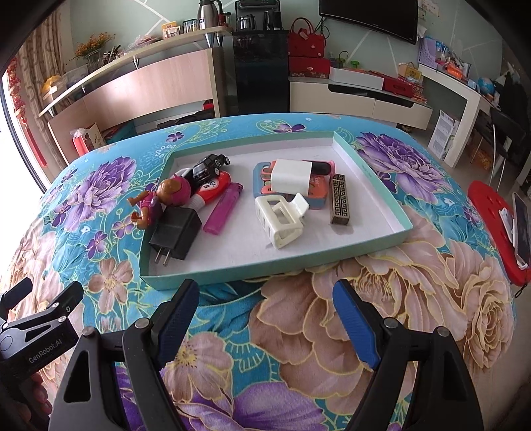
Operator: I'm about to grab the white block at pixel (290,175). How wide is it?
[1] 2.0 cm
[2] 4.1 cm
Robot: 2
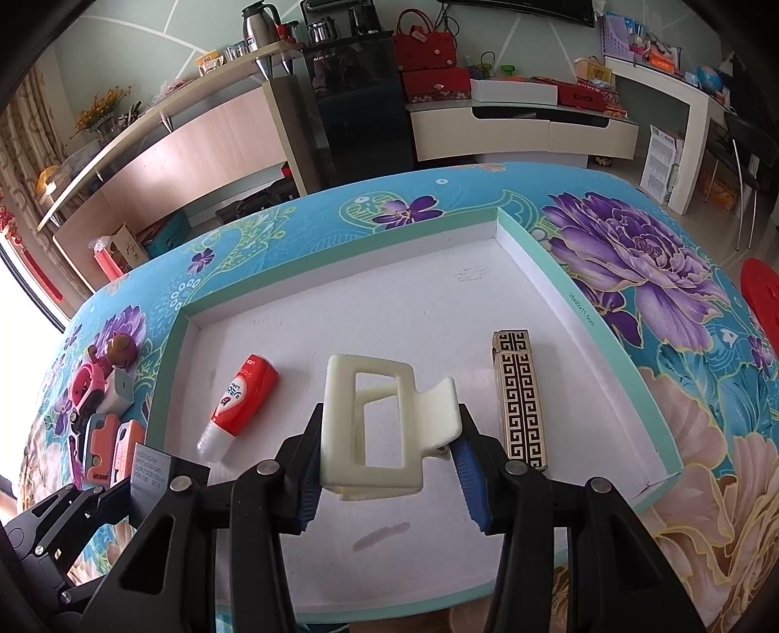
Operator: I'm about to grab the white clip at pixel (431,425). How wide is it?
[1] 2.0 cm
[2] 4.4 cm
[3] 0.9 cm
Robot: 2
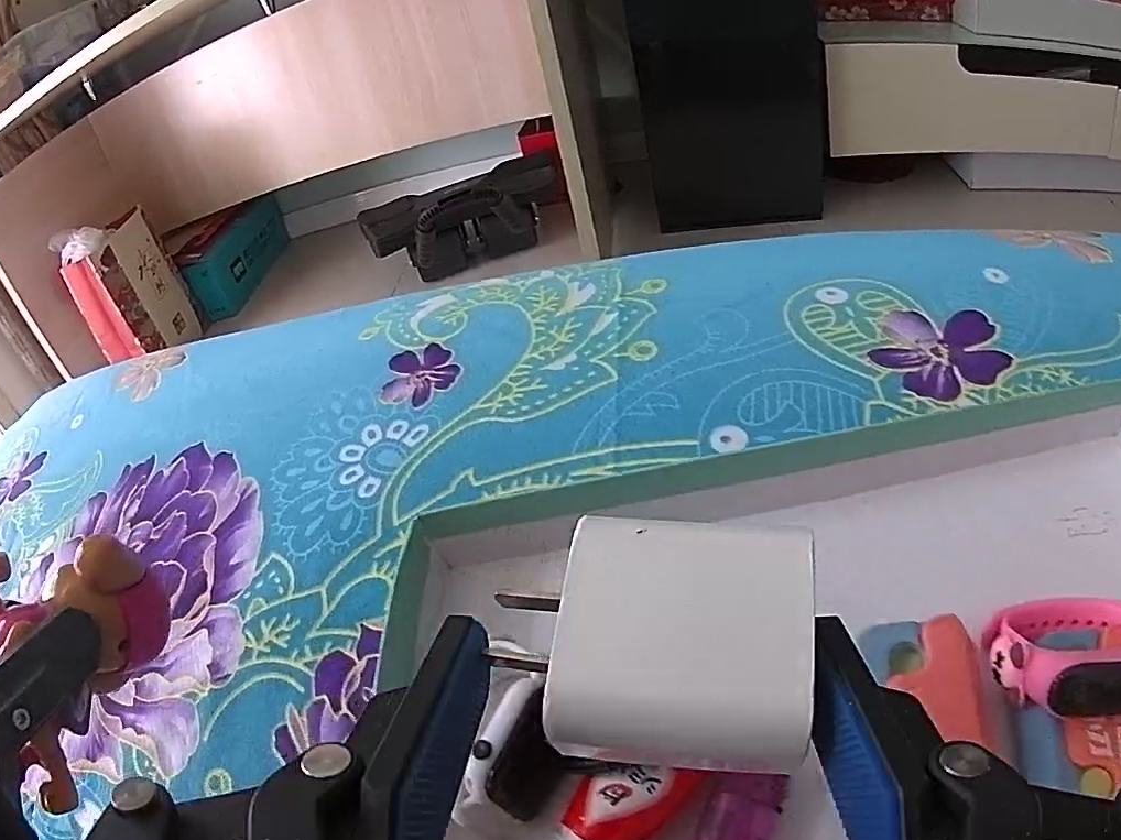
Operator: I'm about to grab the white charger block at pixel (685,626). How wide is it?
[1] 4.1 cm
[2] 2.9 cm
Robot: 1
